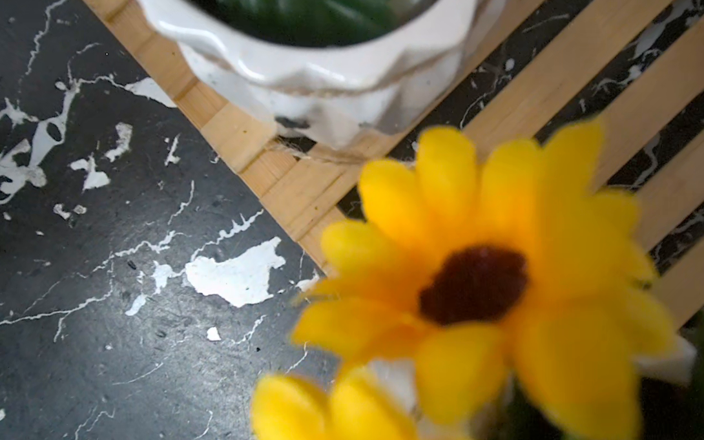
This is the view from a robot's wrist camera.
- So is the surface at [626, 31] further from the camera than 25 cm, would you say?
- No
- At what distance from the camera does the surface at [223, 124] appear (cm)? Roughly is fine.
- 16 cm
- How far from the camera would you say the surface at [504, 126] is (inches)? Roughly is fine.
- 6 in
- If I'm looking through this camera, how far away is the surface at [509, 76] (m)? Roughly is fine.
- 0.17 m
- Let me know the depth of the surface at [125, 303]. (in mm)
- 188 mm
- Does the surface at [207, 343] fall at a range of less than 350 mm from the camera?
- Yes
